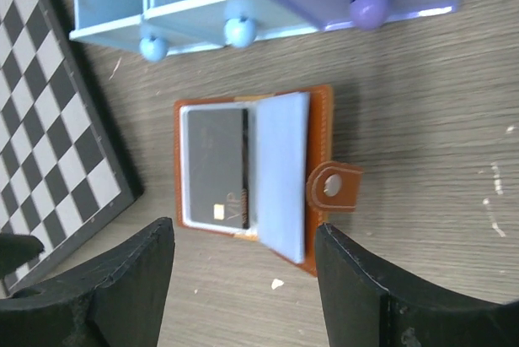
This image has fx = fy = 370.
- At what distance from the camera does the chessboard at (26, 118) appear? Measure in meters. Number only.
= 0.392
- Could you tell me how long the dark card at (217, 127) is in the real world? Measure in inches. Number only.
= 3.3
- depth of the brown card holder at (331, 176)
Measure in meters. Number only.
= 0.154
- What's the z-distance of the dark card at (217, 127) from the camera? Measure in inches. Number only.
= 10.3
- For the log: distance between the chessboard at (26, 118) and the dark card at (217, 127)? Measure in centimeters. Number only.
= 25.7
